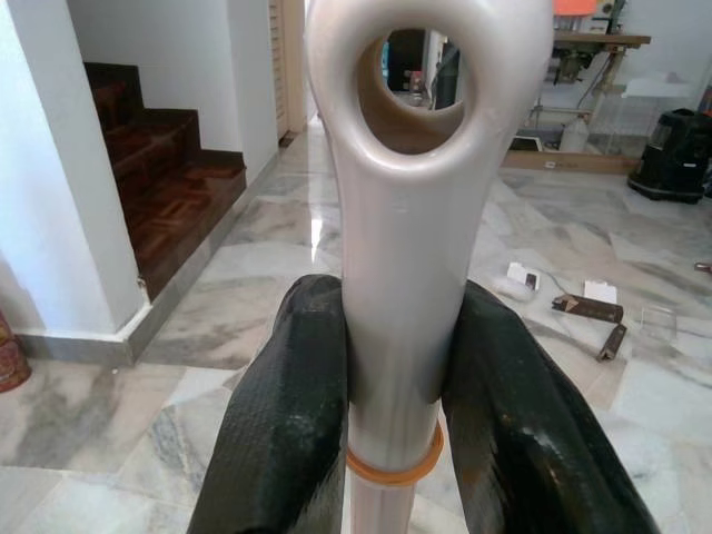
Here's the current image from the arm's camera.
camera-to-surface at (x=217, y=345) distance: 1234 mm
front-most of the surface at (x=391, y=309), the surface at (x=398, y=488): the surface at (x=391, y=309)
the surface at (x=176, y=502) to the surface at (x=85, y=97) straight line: 821 mm
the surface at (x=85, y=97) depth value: 918 mm
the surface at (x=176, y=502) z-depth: 865 mm
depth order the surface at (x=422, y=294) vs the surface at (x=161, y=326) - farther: the surface at (x=161, y=326)
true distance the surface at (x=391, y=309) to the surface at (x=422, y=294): 6 mm
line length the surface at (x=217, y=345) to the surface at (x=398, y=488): 1203 mm
